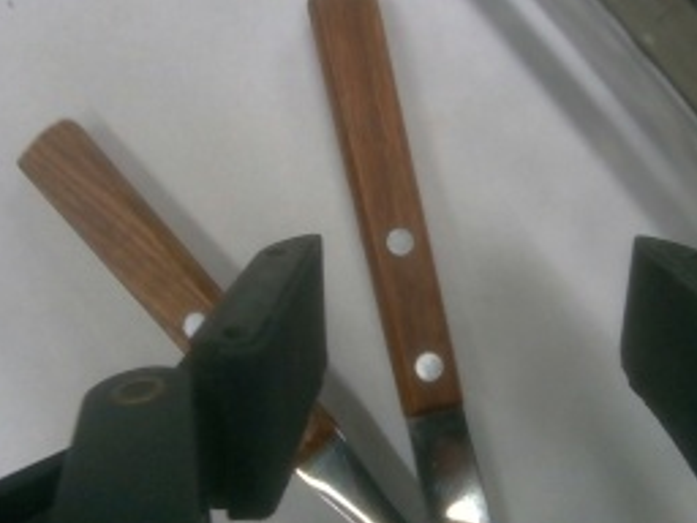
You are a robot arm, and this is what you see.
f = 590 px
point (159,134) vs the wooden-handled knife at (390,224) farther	point (159,134)
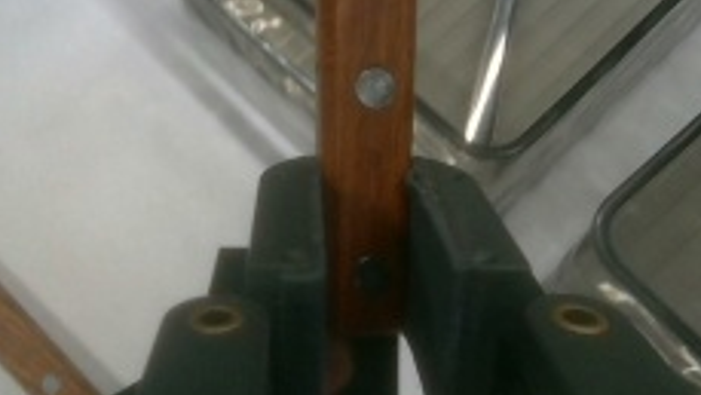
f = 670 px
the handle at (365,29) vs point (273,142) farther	point (273,142)
